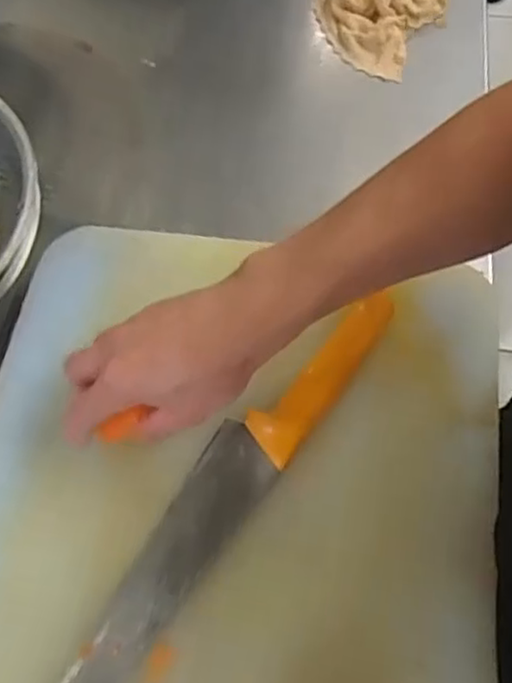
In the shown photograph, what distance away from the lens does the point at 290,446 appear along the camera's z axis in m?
0.442

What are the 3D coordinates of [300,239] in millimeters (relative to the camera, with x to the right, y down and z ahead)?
(25, -58, 381)

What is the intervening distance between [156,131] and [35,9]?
18.9cm

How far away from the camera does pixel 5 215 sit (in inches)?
21.17

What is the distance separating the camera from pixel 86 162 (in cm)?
65.1

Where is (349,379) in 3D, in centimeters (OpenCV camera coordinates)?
(6.1, 2.2, 44.5)

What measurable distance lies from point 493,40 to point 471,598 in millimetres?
1553

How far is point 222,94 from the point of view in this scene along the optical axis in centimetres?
61.9

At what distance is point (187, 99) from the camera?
0.625 metres

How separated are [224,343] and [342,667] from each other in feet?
0.616

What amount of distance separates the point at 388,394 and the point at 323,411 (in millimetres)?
44

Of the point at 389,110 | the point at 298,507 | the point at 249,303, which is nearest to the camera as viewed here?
the point at 249,303

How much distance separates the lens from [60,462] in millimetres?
505

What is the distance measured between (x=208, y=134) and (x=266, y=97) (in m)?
0.066

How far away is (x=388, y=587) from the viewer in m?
0.423

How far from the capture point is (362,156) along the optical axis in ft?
2.051

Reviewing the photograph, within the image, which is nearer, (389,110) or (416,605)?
(416,605)

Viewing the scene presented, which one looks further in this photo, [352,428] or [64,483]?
[64,483]

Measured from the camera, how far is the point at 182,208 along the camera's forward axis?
0.648 m

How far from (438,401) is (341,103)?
12.19 inches

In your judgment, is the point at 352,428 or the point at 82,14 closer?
the point at 352,428

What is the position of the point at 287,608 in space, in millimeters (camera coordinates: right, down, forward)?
(20, 147, 422)

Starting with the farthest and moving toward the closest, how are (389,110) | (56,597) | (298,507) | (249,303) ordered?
(389,110)
(56,597)
(298,507)
(249,303)
